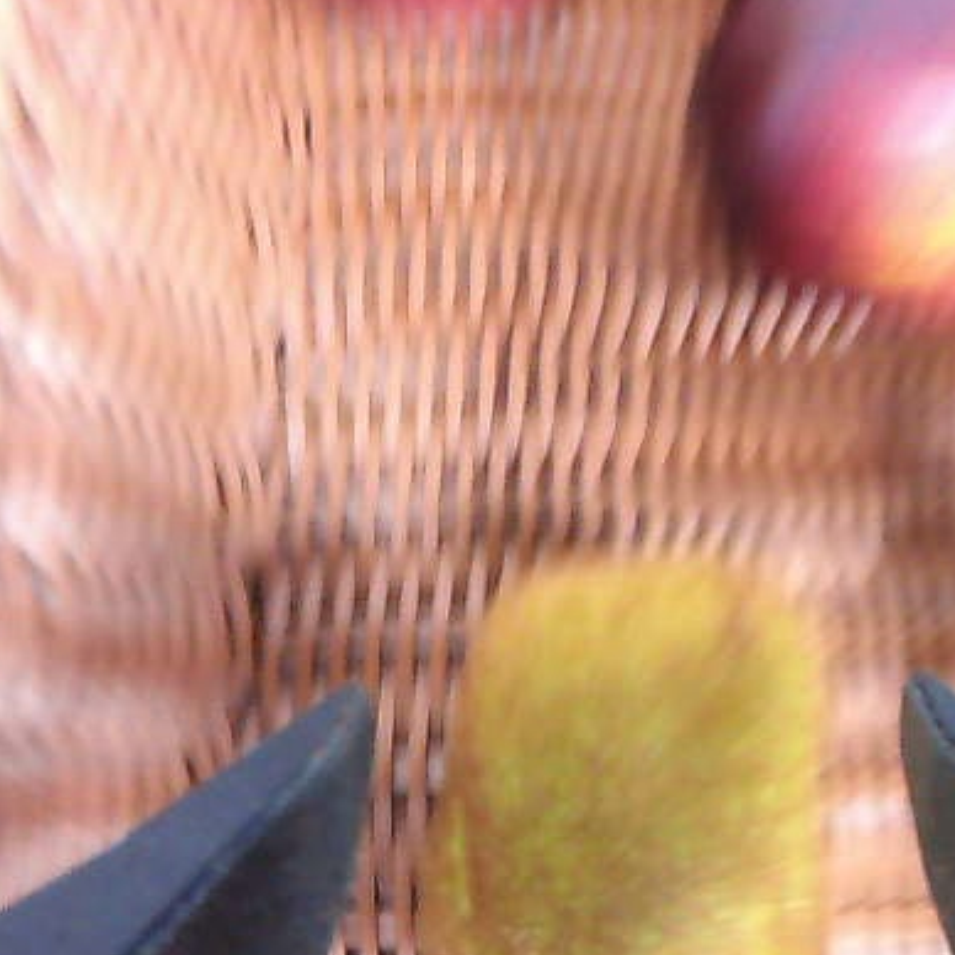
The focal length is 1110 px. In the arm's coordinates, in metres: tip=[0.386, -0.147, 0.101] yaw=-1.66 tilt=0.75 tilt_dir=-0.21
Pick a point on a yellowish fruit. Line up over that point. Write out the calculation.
Yellowish fruit: pixel (628, 798)
Going straight down, the gripper lands at: (633, 736)
Offset right in the image ≈ 0.000 m
Offset up in the image ≈ -0.007 m
Image right, in the arm's axes = (cos(yaw), sin(yaw)) = (cos(-1.66), sin(-1.66)) = (-0.089, -0.996)
Image up, in the arm's axes = (-sin(yaw), cos(yaw)) = (0.996, -0.089)
Move = offset right × image right + offset up × image up = 0.000 × (-0.089, -0.996) + (-0.007) × (0.996, -0.089) = (-0.007, 0.001) m
Goal = tip + move = (0.386, -0.147) + (-0.007, 0.001) = (0.379, -0.146) m
Distance to move = √((-0.007)² + 0.001²) = 0.007 m
Already lined up (within 0.02 m)? 0.007 < 0.02, so yes
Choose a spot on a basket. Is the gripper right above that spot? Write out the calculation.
Basket: pixel (134, 471)
Going straight down, the gripper lands at: (633, 736)
Offset right in the image ≈ -0.071 m
Offset up in the image ≈ 0.039 m
Image right, in the arm's axes = (cos(yaw), sin(yaw)) = (cos(-1.66), sin(-1.66)) = (-0.089, -0.996)
Image up, in the arm's axes = (-sin(yaw), cos(yaw)) = (0.996, -0.089)
Move = offset right × image right + offset up × image up = -0.071 × (-0.089, -0.996) + 0.039 × (0.996, -0.089) = (0.045, 0.067) m
Goal = tip + move = (0.386, -0.147) + (0.045, 0.067) = (0.431, -0.080) m
Distance to move = √(0.045² + 0.067²) = 0.081 m
Lined up (within 0.02 m)? 0.081 ≥ 0.02, so no
